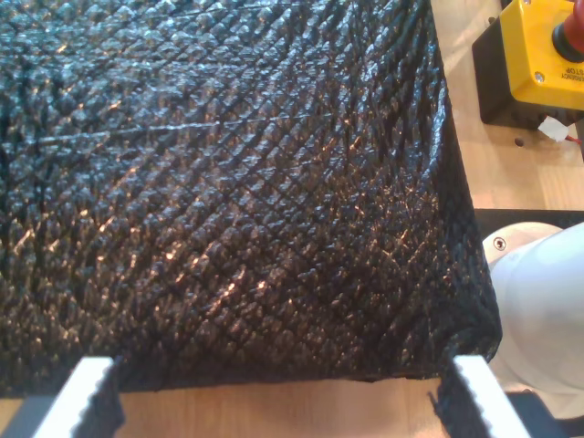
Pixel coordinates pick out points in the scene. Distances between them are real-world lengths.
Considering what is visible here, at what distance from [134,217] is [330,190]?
84 millimetres

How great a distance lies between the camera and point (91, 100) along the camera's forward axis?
9.22 inches

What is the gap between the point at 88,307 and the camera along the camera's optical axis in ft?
0.676

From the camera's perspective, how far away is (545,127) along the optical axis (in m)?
0.393

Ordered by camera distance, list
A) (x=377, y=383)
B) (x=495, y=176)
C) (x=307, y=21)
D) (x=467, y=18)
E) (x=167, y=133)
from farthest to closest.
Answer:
(x=467, y=18) > (x=495, y=176) > (x=377, y=383) > (x=307, y=21) > (x=167, y=133)

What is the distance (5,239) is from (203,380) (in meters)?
0.090

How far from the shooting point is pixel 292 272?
228mm

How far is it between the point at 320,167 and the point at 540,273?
0.495ft

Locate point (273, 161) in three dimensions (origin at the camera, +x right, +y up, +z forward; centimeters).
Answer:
(-0.9, 2.7, 24.4)

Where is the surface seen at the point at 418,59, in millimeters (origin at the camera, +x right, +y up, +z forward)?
(67, 88, 301)

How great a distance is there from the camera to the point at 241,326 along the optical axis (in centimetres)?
21.8

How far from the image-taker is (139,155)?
229mm

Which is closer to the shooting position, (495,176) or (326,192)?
(326,192)

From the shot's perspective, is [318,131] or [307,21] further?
[307,21]

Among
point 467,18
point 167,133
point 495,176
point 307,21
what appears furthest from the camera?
point 467,18

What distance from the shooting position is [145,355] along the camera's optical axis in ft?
0.683

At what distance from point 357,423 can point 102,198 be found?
0.634 ft

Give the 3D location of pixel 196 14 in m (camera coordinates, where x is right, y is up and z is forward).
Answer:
(-0.046, 0.099, 0.265)

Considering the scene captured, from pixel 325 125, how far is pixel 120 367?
0.448 feet

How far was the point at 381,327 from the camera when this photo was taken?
0.233 metres

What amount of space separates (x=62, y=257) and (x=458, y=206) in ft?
0.584

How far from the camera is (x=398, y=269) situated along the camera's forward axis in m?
0.242

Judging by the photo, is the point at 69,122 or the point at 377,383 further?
the point at 377,383
